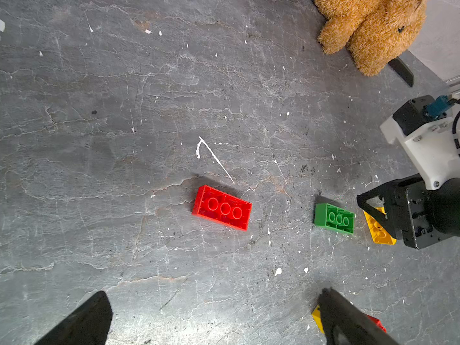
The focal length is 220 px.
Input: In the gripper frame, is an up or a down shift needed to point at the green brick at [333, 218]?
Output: Down.
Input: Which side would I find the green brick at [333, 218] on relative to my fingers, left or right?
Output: Right.
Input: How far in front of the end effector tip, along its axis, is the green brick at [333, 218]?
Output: Approx. 7.7 inches.
